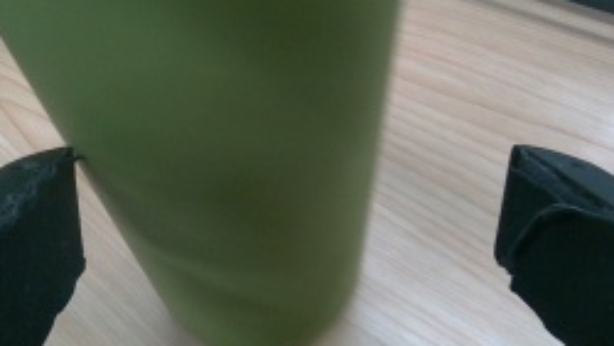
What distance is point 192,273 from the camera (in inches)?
5.27

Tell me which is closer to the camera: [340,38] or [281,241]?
[340,38]

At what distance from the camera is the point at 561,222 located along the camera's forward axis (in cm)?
8.2

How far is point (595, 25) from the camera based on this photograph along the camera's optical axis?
0.863 feet

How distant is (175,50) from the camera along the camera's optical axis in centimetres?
7.8

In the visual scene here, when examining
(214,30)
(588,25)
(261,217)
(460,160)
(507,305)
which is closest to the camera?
(214,30)

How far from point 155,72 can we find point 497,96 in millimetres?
191

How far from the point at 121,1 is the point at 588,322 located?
0.079 meters

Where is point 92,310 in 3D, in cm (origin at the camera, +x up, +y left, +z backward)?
(-4.9, 7.7, -18.5)

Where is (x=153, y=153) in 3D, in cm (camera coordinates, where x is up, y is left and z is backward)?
(0.4, 2.9, -9.7)

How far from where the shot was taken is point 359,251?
167 mm

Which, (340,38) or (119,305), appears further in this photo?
(119,305)

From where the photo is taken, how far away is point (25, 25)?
7.9 cm

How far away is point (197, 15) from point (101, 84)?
23mm

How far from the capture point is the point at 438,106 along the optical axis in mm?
237

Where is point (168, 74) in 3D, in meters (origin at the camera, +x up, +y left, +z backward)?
(0.016, 0.022, -0.082)

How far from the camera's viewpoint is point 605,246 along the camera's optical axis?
0.248ft

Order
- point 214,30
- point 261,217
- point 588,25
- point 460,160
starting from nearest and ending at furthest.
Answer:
point 214,30
point 261,217
point 460,160
point 588,25

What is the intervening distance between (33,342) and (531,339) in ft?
0.509

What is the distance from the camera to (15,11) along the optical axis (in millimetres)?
77

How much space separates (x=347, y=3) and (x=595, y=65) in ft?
0.672

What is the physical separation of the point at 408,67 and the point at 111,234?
150 millimetres

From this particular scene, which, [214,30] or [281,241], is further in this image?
[281,241]
